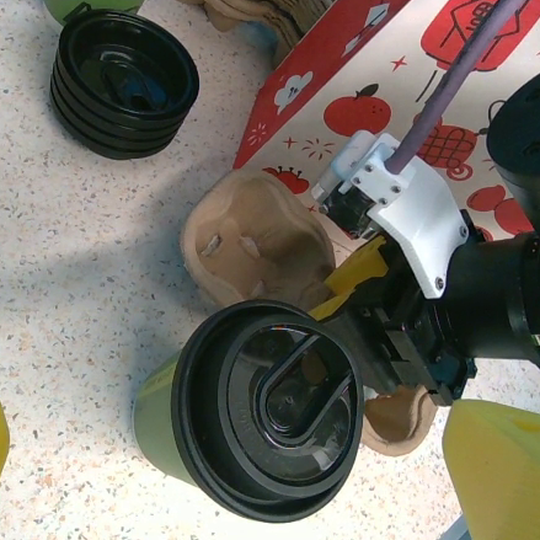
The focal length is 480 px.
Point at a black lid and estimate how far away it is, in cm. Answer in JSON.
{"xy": [270, 407], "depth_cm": 18.7}
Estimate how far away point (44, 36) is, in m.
0.343
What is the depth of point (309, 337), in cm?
20.3
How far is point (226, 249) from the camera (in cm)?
34.6
